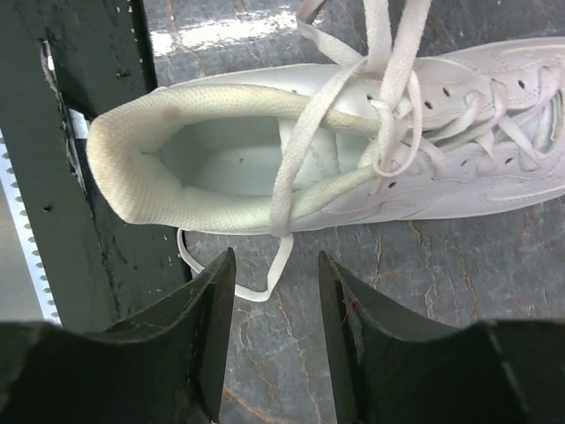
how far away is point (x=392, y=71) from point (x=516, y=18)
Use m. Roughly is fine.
~0.15 m.

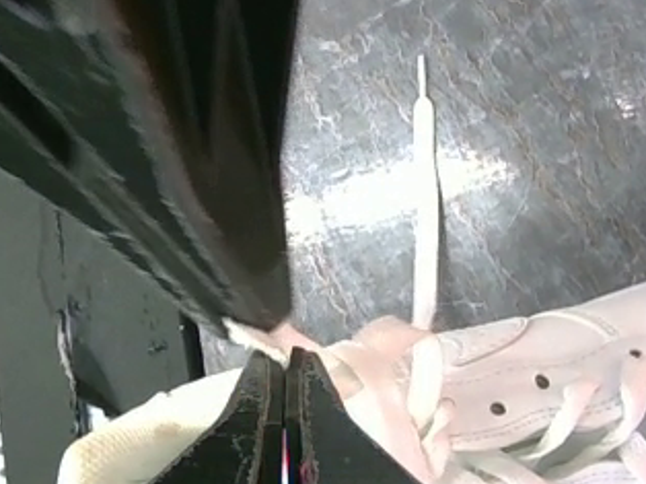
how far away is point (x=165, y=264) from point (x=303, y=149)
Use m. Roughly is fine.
~0.22 m.

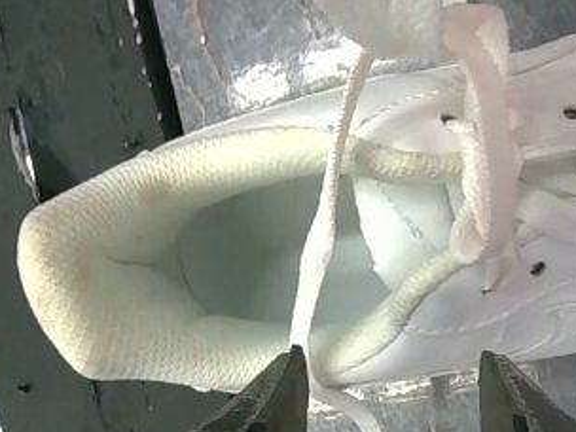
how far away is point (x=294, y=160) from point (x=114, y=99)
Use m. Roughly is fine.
~0.15 m.

